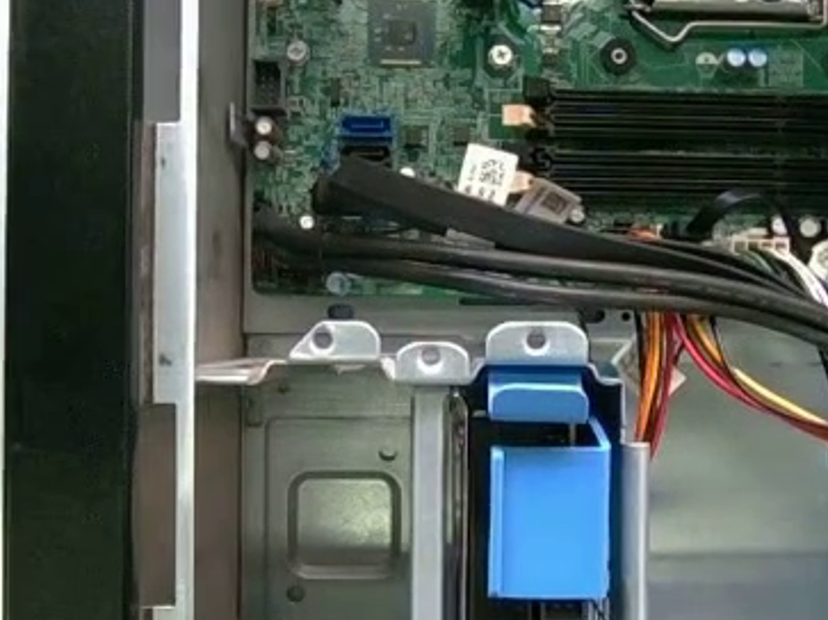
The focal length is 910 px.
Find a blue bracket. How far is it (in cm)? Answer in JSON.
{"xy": [546, 488], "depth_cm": 15.4}
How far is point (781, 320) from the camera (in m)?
0.237
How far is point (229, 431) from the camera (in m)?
0.283
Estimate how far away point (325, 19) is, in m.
0.291
